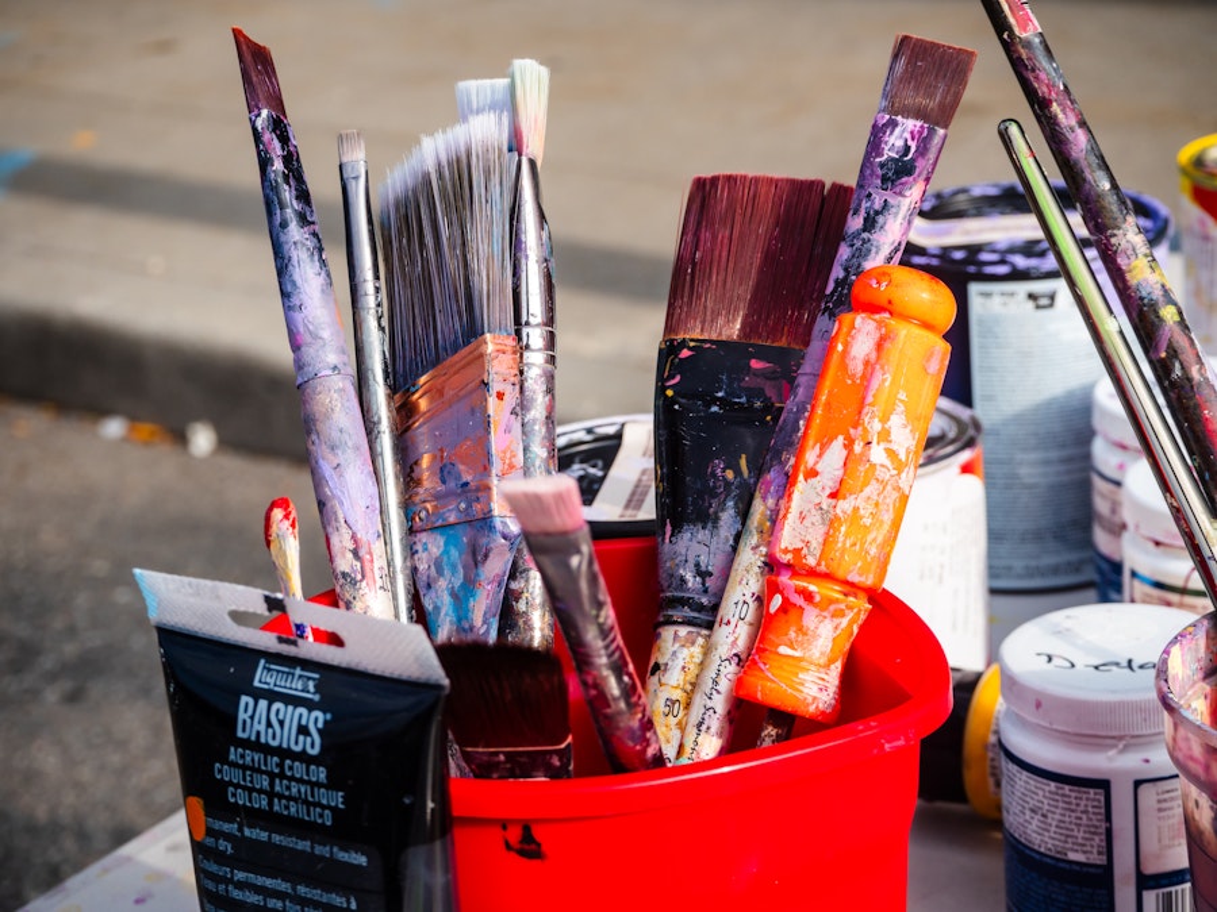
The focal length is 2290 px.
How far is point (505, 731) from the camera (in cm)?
61.3
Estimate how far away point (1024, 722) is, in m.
0.715
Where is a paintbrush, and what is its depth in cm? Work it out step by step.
Location: (856, 251)
Edges: (683, 760), (932, 41)
Apparent span = √((932 - 683)² + (760 - 41)²) = 761 px
Physical span ≈ 22.1 cm
Distance from the camera = focal length · physical span / apparent span = 2290 · 22.1 / 761 = 66.5 cm
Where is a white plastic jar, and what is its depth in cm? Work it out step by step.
Location: (1109, 485)
Edges: (1109, 377), (1109, 599)
Apparent span = 599 - 377 = 222 px
Physical span ≈ 8.4 cm
Distance from the camera = focal length · physical span / apparent span = 2290 · 8.4 / 222 = 86.6 cm
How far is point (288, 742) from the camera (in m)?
0.603
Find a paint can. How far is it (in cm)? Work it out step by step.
Location: (1024, 373)
Edges: (995, 187), (1052, 588)
Apparent span = √((1052 - 995)² + (588 - 187)²) = 405 px
Physical span ≈ 16.1 cm
Distance from the camera = focal length · physical span / apparent span = 2290 · 16.1 / 405 = 91.0 cm
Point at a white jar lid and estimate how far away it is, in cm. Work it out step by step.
Location: (1090, 668)
Edges: (1002, 688), (1194, 619)
Apparent span = √((1194 - 1002)² + (688 - 619)²) = 204 px
Physical span ≈ 6.3 cm
Distance from the camera = focal length · physical span / apparent span = 2290 · 6.3 / 204 = 70.7 cm
